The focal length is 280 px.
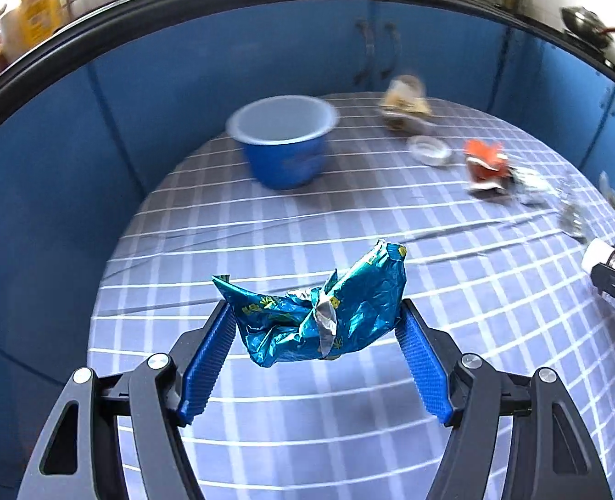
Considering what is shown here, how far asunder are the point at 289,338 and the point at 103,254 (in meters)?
0.317

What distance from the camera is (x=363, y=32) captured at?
0.317 meters

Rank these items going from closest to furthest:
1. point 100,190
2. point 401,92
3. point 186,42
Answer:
point 186,42 → point 100,190 → point 401,92

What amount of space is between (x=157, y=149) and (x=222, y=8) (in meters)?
0.169

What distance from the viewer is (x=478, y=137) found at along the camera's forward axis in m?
0.286

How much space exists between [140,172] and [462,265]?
12.94 inches

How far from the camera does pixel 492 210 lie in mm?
215

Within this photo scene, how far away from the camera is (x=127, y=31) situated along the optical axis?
0.160 m

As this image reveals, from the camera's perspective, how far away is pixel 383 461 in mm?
115

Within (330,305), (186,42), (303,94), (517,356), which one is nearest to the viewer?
(330,305)

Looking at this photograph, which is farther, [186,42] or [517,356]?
[186,42]

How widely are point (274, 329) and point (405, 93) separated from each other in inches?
11.59

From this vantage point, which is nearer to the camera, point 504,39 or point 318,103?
point 318,103

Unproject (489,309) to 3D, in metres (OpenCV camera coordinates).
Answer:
(0.123, 0.042, 0.162)

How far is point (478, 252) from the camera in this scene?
190 millimetres

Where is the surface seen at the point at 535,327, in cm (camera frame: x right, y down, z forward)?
(16.3, 5.8, 14.9)

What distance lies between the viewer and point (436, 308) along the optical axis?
6.57 inches

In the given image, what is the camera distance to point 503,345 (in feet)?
0.477

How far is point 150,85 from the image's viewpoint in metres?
0.215

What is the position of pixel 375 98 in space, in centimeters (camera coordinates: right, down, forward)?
(9.3, -20.9, 34.4)

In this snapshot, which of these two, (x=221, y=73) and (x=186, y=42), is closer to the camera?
(x=186, y=42)

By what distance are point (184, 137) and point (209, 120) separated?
0.114 feet

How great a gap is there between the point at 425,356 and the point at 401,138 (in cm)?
26.1
